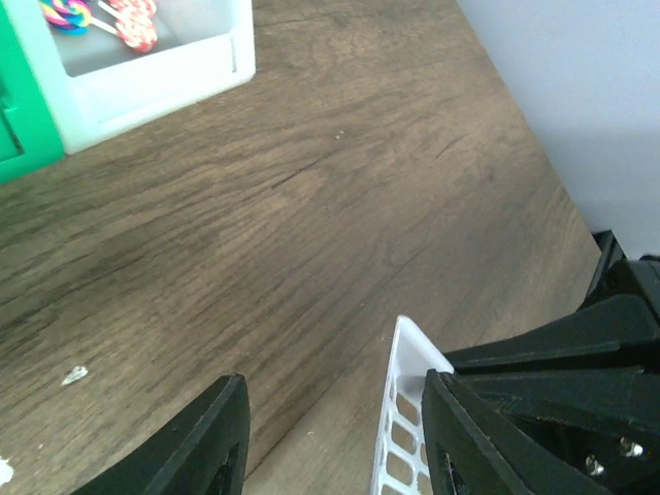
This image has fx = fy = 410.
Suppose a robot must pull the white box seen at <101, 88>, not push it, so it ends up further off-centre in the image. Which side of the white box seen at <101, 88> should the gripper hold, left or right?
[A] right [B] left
B
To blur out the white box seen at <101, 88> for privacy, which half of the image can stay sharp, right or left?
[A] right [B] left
A
